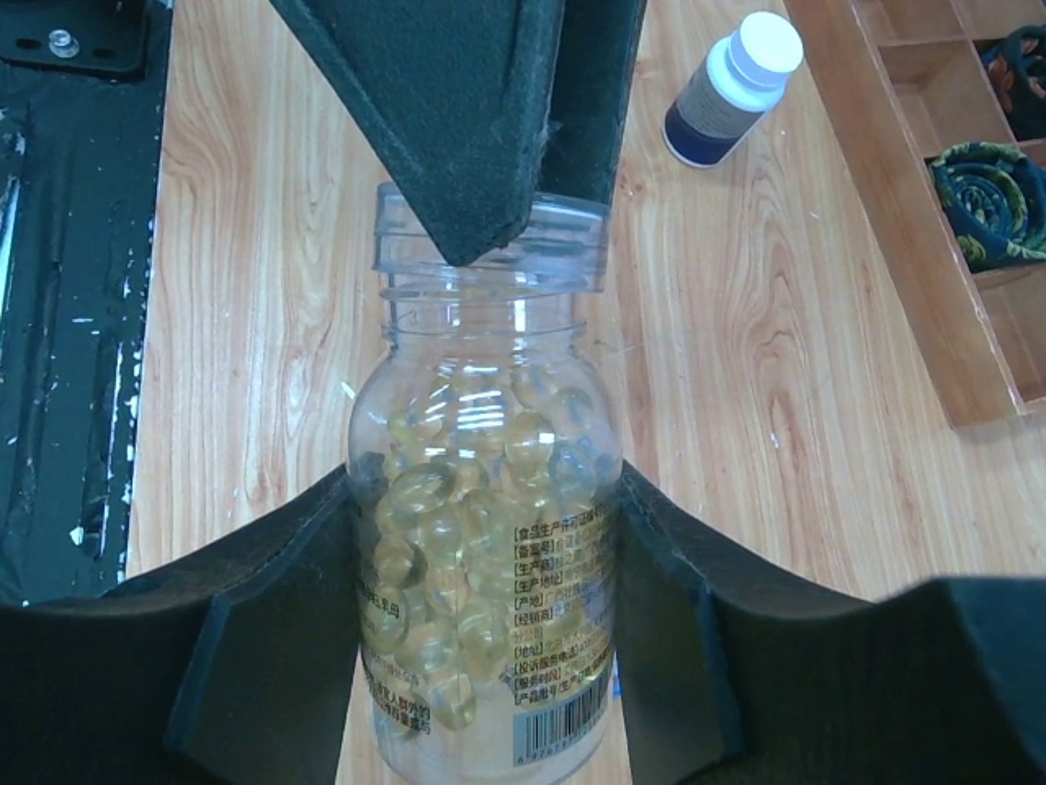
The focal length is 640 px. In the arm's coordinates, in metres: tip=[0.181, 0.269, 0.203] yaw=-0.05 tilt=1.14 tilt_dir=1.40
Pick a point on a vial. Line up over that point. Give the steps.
Vial: pixel (739, 82)
Spot straight below the gripper: (490, 471)
Error right in the image ≈ 0.165 m
Error up in the image ≈ 0.239 m
Image right, in the arm's axes = (cos(yaw), sin(yaw)) = (cos(-0.05), sin(-0.05)) = (0.999, -0.050)
Image up, in the arm's axes = (-sin(yaw), cos(yaw)) = (0.050, 0.999)
Move = error right · image right + error up · image up = 0.165 · (0.999, -0.050) + 0.239 · (0.050, 0.999) = (0.177, 0.231) m
New position = tip + move = (0.181, 0.269) + (0.177, 0.231) = (0.358, 0.500) m
Length of the move = √(0.177² + 0.231²) = 0.291 m
Lined up to begin with (within 0.02 m)? 0.291 ≥ 0.02, so no
